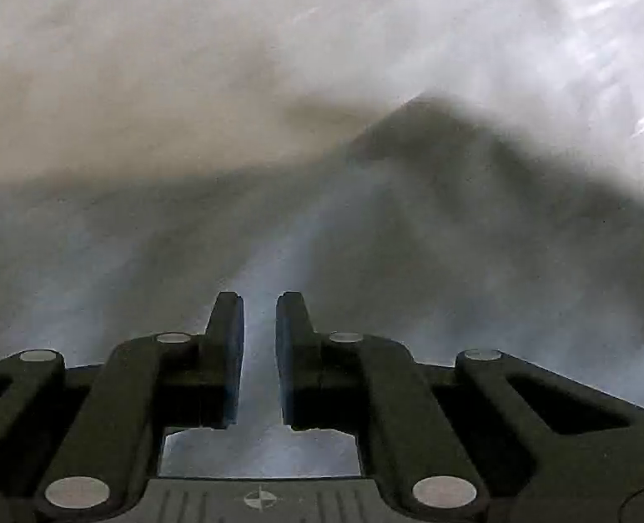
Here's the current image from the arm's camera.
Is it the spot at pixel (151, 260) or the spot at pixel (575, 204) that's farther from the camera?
The spot at pixel (575, 204) is further away.
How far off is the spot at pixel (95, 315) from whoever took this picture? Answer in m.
It's 0.224 meters away.
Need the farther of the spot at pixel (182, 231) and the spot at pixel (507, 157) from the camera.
The spot at pixel (507, 157) is the farther one.
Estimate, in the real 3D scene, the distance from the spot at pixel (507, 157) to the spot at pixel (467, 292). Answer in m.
Somewhere around 0.071 meters.
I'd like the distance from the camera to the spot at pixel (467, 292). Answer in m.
The spot at pixel (467, 292) sits about 0.252 meters away.
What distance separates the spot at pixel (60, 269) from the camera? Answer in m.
Approximately 0.227 meters.
